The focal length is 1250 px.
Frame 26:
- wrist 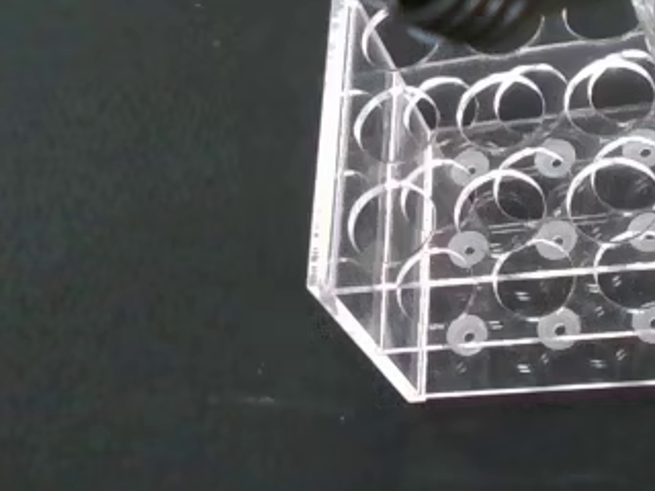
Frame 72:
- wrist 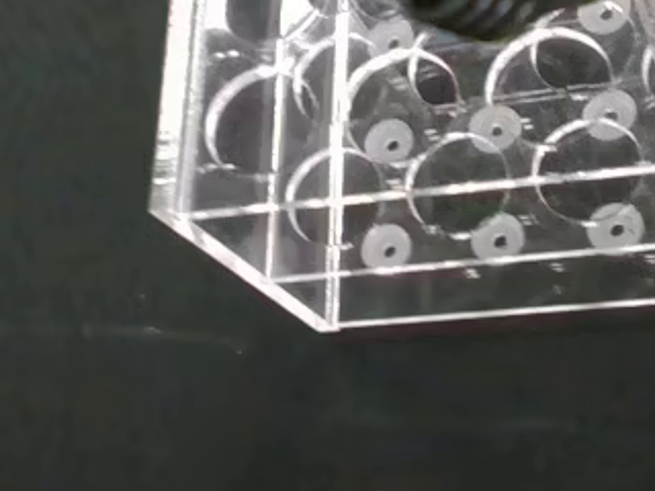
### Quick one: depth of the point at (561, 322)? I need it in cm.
25.1

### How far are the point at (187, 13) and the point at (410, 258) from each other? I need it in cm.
7.6

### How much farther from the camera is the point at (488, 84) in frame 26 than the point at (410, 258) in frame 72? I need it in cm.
9.5

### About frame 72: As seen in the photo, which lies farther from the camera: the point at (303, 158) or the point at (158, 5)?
point at (158, 5)

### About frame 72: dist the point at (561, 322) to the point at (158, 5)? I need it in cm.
13.3

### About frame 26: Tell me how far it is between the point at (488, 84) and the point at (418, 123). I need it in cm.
2.3

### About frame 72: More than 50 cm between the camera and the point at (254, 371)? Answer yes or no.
no

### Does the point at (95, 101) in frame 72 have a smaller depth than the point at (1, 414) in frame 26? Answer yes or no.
yes

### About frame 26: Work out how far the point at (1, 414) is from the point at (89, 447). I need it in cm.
3.3

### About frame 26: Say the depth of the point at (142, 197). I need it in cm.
39.0

